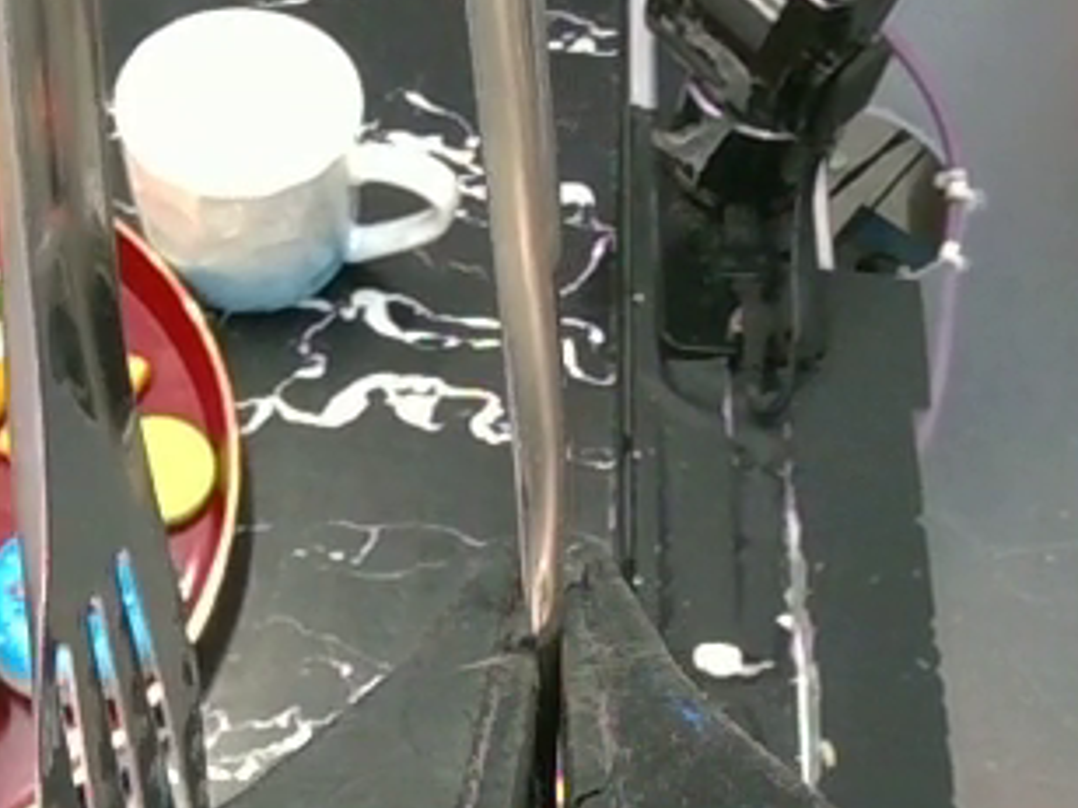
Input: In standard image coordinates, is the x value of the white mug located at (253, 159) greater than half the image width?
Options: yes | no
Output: no
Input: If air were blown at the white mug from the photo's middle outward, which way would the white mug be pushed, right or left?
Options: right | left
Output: left
